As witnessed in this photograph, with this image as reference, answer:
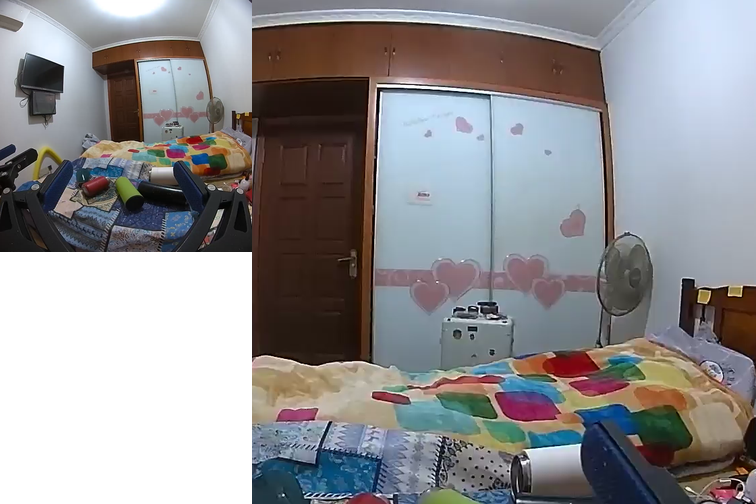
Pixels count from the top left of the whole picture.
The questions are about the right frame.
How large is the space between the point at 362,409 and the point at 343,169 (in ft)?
8.010

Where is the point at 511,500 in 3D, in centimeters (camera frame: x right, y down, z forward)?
(2.6, 34.9, 51.8)

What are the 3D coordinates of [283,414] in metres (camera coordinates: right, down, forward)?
(-0.464, 0.347, 0.747)

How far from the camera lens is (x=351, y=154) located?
288.3 cm

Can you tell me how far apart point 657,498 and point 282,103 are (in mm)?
3089

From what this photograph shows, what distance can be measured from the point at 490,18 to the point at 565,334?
2130mm

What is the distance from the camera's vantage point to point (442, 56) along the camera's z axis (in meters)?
2.440

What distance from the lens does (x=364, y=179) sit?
90.37 inches

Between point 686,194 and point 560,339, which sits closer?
point 686,194

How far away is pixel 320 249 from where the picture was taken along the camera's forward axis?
109.90 inches

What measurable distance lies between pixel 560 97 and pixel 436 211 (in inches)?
44.88

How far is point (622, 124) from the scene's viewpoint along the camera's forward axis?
2565mm

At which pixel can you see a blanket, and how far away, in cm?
[544,396], 109.6 cm

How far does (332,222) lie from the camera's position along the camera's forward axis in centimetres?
282.4

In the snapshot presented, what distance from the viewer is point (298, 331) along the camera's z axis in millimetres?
2714

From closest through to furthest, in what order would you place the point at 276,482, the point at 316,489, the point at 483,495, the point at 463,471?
the point at 276,482
the point at 483,495
the point at 316,489
the point at 463,471

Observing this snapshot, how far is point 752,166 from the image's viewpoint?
1.493 metres

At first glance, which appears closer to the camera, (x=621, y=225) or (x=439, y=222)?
(x=439, y=222)
